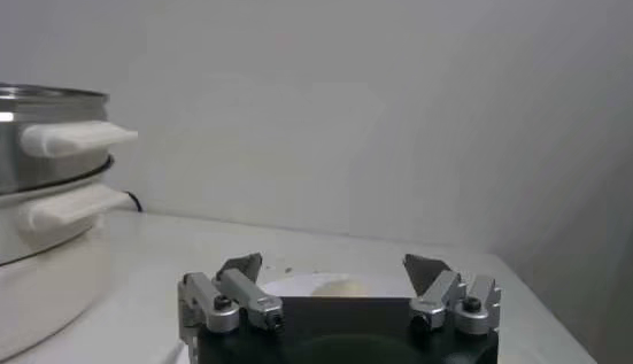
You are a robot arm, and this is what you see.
Between the steamer located at column 14, row 155 and the spot at pixel column 265, row 193, how far is it?
Options: 26 inches | 16 inches | 41 inches
=> 16 inches
I need to know which of the spot at pixel column 427, row 303 and the steamer located at column 14, row 155 is farther from the camera.
Options: the spot at pixel column 427, row 303 | the steamer located at column 14, row 155
=> the steamer located at column 14, row 155
Could you figure out which of the spot at pixel column 36, row 296 and the spot at pixel column 28, row 69 is farther away?
Options: the spot at pixel column 36, row 296 | the spot at pixel column 28, row 69
=> the spot at pixel column 28, row 69
distance the spot at pixel column 591, row 262 and the spot at pixel column 215, row 76
Options: 17 inches | 27 inches | 11 inches
=> 27 inches
